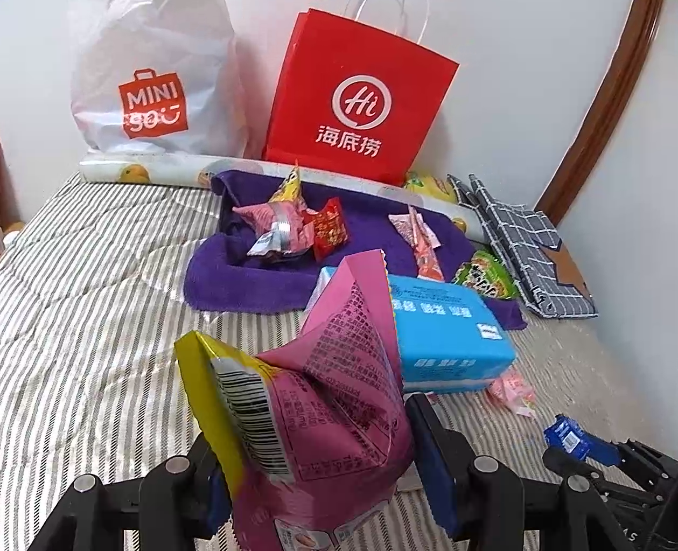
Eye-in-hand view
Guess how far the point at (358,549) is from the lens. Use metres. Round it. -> Roughly 0.14 metres from the viewpoint.
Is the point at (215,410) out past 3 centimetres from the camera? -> yes
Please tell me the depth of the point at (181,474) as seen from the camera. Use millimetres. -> 63 millimetres or so.
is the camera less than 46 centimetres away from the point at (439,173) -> no
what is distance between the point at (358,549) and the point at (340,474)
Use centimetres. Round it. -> About 12 centimetres apart.
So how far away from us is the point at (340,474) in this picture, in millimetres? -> It's about 75 millimetres away.
